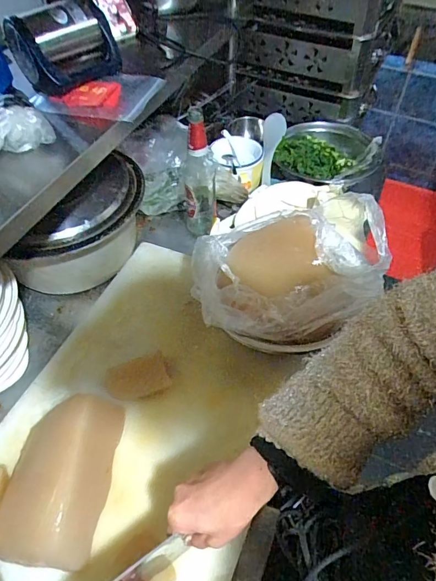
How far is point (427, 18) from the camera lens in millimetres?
2269

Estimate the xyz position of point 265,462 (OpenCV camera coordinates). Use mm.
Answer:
(45, 162, 376)

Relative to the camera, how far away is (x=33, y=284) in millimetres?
745

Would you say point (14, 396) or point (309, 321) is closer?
point (309, 321)

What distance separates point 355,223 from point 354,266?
91 millimetres

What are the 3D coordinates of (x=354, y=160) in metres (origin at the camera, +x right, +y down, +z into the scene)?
(0.328, -0.312, 0.958)

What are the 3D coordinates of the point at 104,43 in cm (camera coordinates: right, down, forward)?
(-17.8, -38.8, 62.9)

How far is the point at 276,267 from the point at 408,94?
5.926 ft

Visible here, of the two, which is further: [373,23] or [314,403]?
[373,23]

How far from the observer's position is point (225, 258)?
0.683m

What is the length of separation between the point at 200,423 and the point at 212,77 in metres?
0.766

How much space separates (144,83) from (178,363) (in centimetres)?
44.8

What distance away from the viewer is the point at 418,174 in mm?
2216

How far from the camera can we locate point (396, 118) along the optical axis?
206.0 centimetres

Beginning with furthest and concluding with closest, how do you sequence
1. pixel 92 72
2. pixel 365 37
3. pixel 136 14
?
pixel 365 37 > pixel 136 14 > pixel 92 72

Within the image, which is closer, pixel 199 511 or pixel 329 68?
pixel 199 511

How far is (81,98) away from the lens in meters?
0.606

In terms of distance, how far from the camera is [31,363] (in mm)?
685

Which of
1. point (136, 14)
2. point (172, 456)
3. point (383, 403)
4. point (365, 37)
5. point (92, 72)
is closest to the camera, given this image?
point (383, 403)

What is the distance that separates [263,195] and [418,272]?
1.627 meters

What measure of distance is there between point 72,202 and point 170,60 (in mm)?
362

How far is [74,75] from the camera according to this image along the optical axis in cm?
63.1

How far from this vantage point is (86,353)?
685mm
